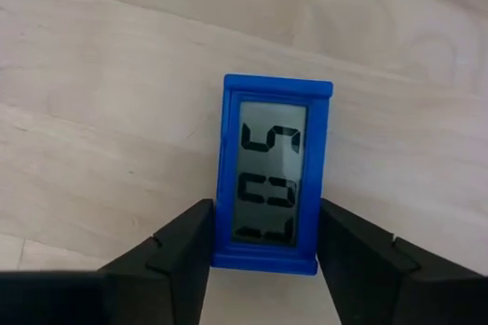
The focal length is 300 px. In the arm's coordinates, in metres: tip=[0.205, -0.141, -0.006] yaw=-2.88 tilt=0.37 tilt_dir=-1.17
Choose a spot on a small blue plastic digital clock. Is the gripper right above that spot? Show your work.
Small blue plastic digital clock: at (272, 184)
Where the gripper would land: (261, 210)
Error right in the image ≈ 0.003 m
Error up in the image ≈ 0.010 m
Image right, in the arm's axes = (cos(yaw), sin(yaw)) = (cos(-2.88), sin(-2.88)) = (-0.966, -0.259)
Image up, in the arm's axes = (-sin(yaw), cos(yaw)) = (0.259, -0.966)
Move = error right × image right + error up × image up = 0.003 × (-0.966, -0.259) + 0.010 × (0.259, -0.966) = (0.000, -0.010) m
Goal = tip + move = (0.205, -0.141) + (0.000, -0.010) = (0.205, -0.151) m
Length of the move = √(0.000² + (-0.010)²) = 0.010 m
Lined up (within 0.02 m)? 0.010 < 0.02, so yes
